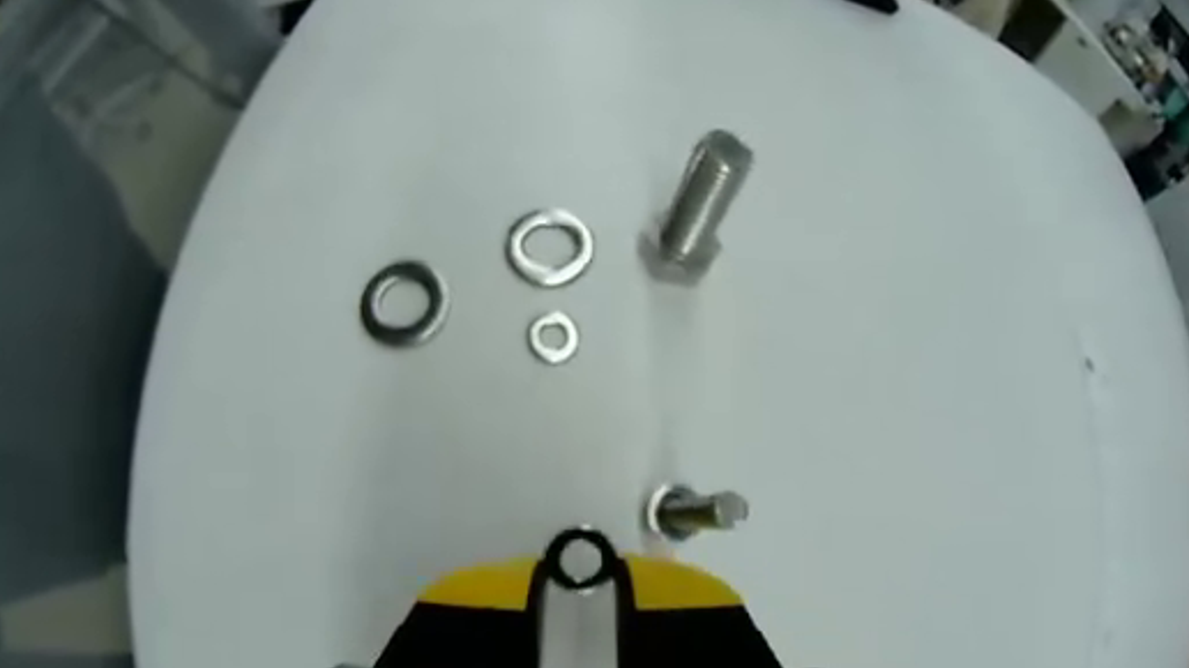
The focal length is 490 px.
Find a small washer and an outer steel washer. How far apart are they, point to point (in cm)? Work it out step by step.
Small washer: pixel (415, 272), depth ~ 18.8 cm
Outer steel washer: pixel (538, 272), depth ~ 19.0 cm
Difference in the image plane ~ 4.9 cm
Depth difference = 19.0 - 18.8 = 0.2 cm
Total distance = sqrt(difference in the image plane**2 + depth difference**2) = sqrt(4.9**2 + 0.2**2) = 4.9 cm
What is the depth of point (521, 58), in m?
0.239
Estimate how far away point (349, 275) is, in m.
0.188
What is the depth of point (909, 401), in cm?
18.2
